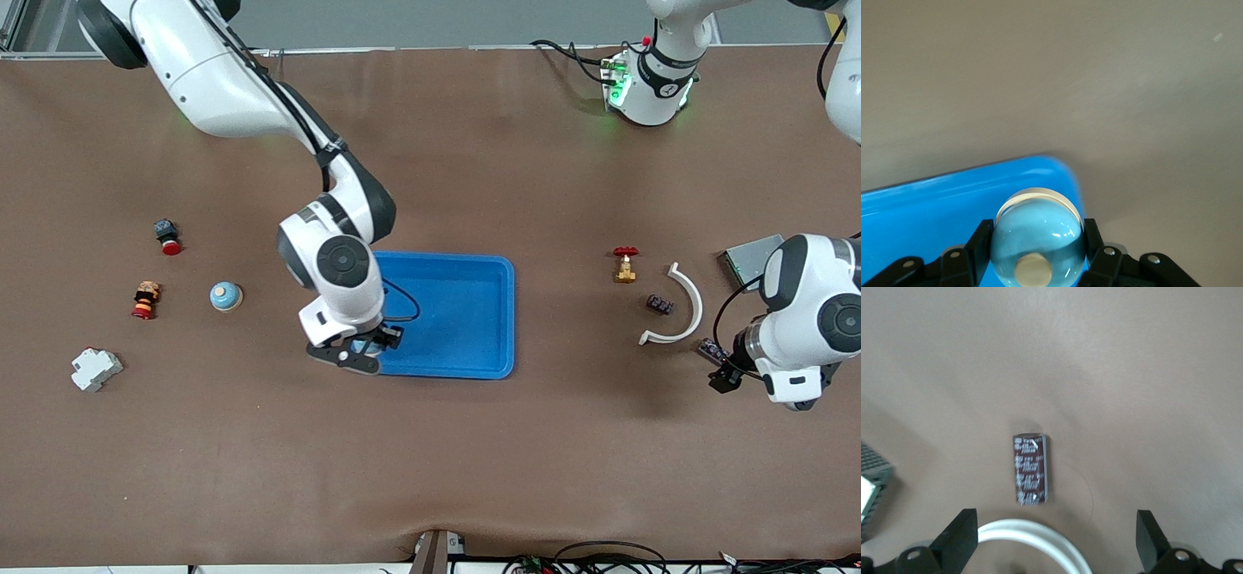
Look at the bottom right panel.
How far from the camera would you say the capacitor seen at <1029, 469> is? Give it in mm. 239
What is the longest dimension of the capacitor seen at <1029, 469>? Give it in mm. 65
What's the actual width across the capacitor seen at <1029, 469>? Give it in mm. 28
